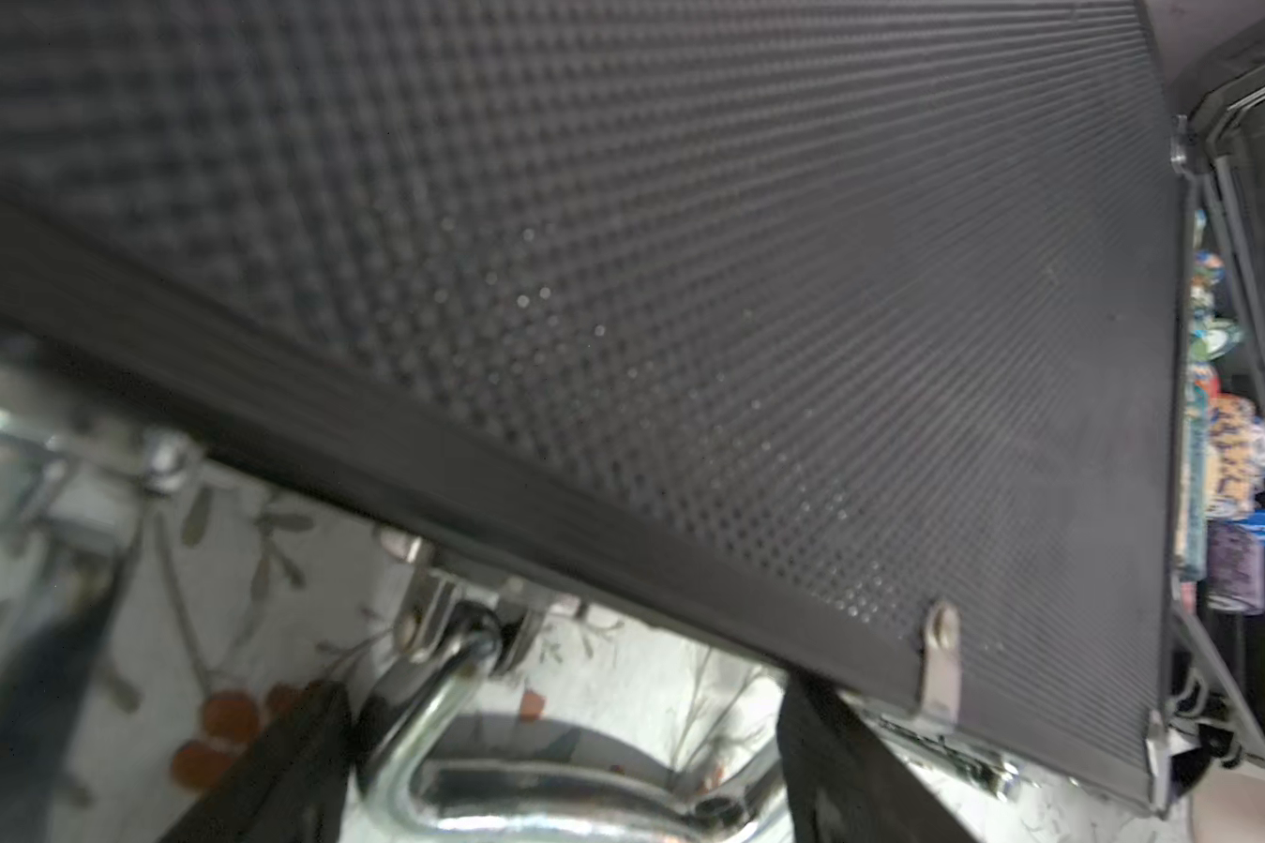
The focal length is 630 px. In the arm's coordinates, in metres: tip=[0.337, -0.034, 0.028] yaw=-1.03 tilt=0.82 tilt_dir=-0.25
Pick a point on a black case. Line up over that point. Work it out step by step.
Black case: at (603, 188)
Spot straight below the gripper: (514, 668)
Gap right in the image ≈ -0.023 m (as if seen from straight overhead; perspective puts the point's pixel right of the landing spot)
Gap up in the image ≈ 0.063 m
Image right, in the arm's axes = (cos(yaw), sin(yaw)) = (cos(-1.03), sin(-1.03)) = (0.515, -0.857)
Image up, in the arm's axes = (-sin(yaw), cos(yaw)) = (0.857, 0.515)
Move = gap right * image right + gap up * image up = -0.023 * (0.515, -0.857) + 0.063 * (0.857, 0.515) = (0.042, 0.052) m
Target = tip + move = (0.337, -0.034) + (0.042, 0.052) = (0.379, 0.018) m
Distance to move = sqrt(0.042^2 + 0.052^2) = 0.067 m
Already lined up (within 0.02 m)? 0.067 >= 0.02, so no
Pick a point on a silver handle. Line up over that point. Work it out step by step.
Silver handle: at (563, 810)
Spot straight below the gripper: (514, 668)
Gap right in the image ≈ 0.011 m
Gap up in the image ≈ -0.026 m
Image right, in the arm's axes = (cos(yaw), sin(yaw)) = (cos(-1.03), sin(-1.03)) = (0.515, -0.857)
Image up, in the arm's axes = (-sin(yaw), cos(yaw)) = (0.857, 0.515)
Move = gap right * image right + gap up * image up = 0.011 * (0.515, -0.857) + (-0.026) * (0.857, 0.515) = (-0.017, -0.023) m
Target = tip + move = (0.337, -0.034) + (-0.017, -0.023) = (0.320, -0.057) m
Distance to move = sqrt((-0.017)^2 + (-0.023)^2) = 0.029 m
Already lined up (within 0.02 m)? 0.029 >= 0.02, so no
